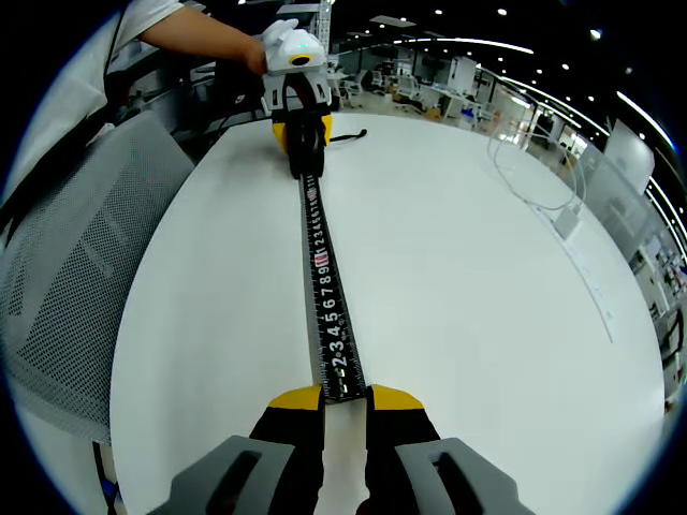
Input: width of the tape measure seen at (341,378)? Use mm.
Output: 27
